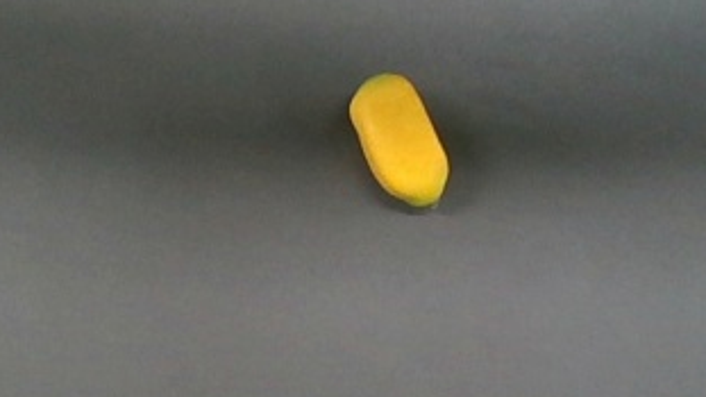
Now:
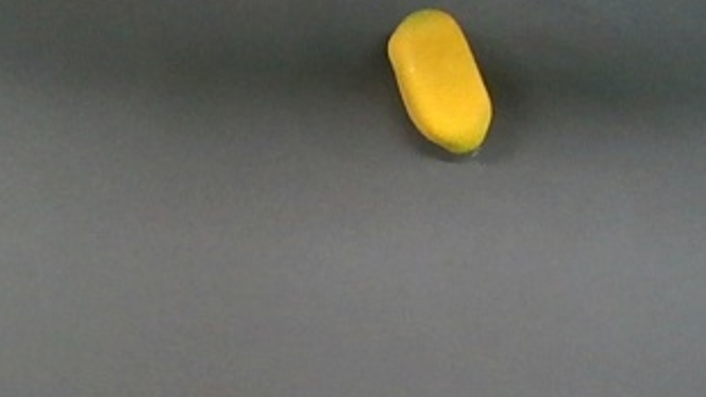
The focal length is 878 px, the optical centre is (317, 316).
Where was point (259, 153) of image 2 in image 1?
[232, 211]
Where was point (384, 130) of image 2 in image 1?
[349, 186]
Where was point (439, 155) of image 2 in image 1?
[400, 208]
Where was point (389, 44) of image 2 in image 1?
[350, 106]
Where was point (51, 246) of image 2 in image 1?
[36, 303]
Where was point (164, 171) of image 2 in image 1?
[142, 230]
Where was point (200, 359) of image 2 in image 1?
out of view
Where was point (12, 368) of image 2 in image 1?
out of view
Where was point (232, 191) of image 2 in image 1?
[207, 247]
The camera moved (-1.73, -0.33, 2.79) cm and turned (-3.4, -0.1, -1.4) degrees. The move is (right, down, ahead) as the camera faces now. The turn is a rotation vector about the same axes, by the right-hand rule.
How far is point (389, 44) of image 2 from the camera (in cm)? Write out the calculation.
Match in image 1: (350, 106)
Lens distortion: small
With the camera's turn undone = (350, 106) rotated by (3.4, 0.1, 1.4) degrees = (358, 51)
Parallax in x = 358 - 389 = -31 px
Pixels from centre = 358 - 317 = 41 px
Depth = (focal length · move right - pixels from centre · move ahead) / parallax = (878 · (-1.73) - 41 · 2.79) / (-31) = (-1518.94 - 114.39) / (-31) = -1633.33 / (-31) = 52.7 cm
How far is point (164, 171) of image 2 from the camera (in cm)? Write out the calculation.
Match in image 1: (142, 230)
Lens distortion: small
With the camera's turn undone = (142, 230) rotated by (3.4, 0.1, 1.4) degrees = (145, 173)
Parallax in x = 145 - 164 = -19 px
Pixels from centre = 145 - 317 = -172 px
Depth = (focal length · move right - pixels from centre · move ahead) / parallax = (878 · (-1.73) - (-172) · 2.79) / (-19) = (-1518.94 - (-479.88)) / (-19) = -1039.06 / (-19) = 54.7 cm
